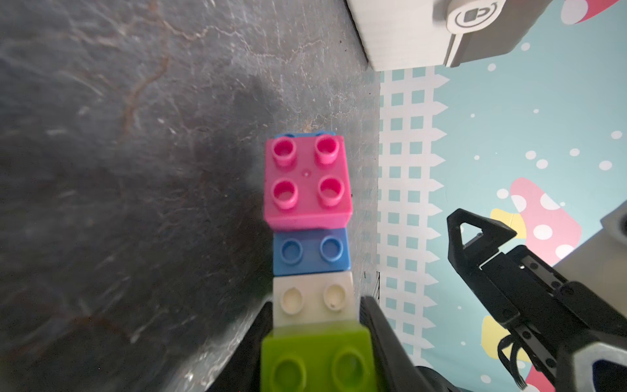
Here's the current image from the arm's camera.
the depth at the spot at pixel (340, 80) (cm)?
Around 25.7 cm.
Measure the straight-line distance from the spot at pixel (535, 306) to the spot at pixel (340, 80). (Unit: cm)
Roughly 28.1 cm in a straight line.
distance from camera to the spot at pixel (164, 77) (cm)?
It's about 7.7 cm away.
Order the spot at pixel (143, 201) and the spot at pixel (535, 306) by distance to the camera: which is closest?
The spot at pixel (143, 201) is nearer.
